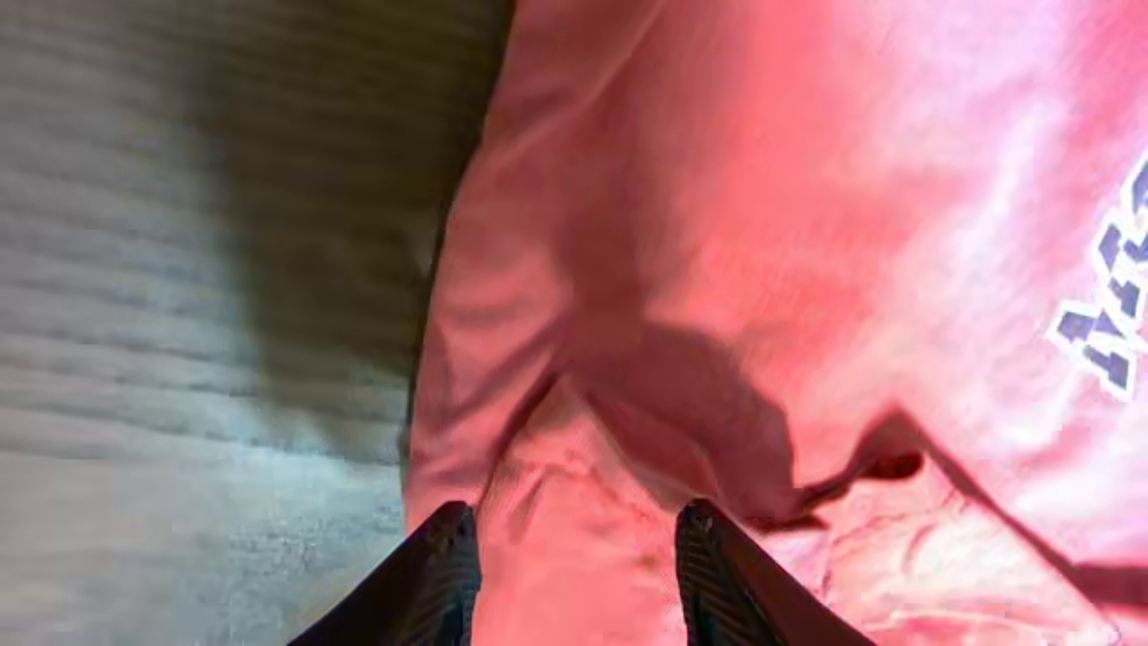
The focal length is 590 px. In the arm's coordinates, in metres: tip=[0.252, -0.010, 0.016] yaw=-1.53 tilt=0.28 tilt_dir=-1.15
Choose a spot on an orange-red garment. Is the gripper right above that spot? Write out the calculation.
Orange-red garment: at (791, 187)
Where the gripper would land: (543, 455)
Error right in the picture ≈ 0.051 m
Error up in the picture ≈ 0.051 m
Picture right, in the arm's axes = (cos(yaw), sin(yaw)) = (cos(-1.53), sin(-1.53)) = (0.041, -0.999)
Picture up, in the arm's axes = (-sin(yaw), cos(yaw)) = (0.999, 0.041)
Move = error right * picture right + error up * picture up = 0.051 * (0.041, -0.999) + 0.051 * (0.999, 0.041) = (0.053, -0.049) m
Goal = tip + move = (0.252, -0.010) + (0.053, -0.049) = (0.305, -0.059) m
Distance to move = sqrt(0.053^2 + (-0.049)^2) = 0.072 m
Lined up (within 0.02 m)? 0.072 >= 0.02, so no
